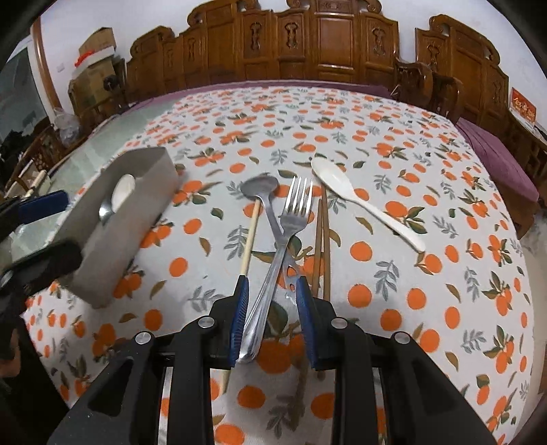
Q: Distance from the fork near (295, 206) to the spot at pixel (241, 354) in millimeters?
A: Around 150mm
Q: Distance from the light chopstick near (251, 232) to the steel spoon near (259, 187) in millimeters?
A: Around 62mm
Q: Distance from the white spoon near (341, 181) to the spot at pixel (289, 241) in millimeters?
A: Around 93mm
Q: Distance from the spot at pixel (114, 310) to the spot at pixel (436, 225) in millimeters?
A: Around 361mm
Q: Distance from the spot at pixel (331, 292) to the spot at pixel (371, 307) in millimeters?
A: Around 36mm
Q: Next: the spot at pixel (177, 103) or the white spoon near (341, 181), which is closer to the camera?
A: The white spoon near (341, 181)
Q: Am I right that the steel spoon near (259, 187) is closer to the camera than the spot at pixel (371, 307), or not? (Y/N)
A: N
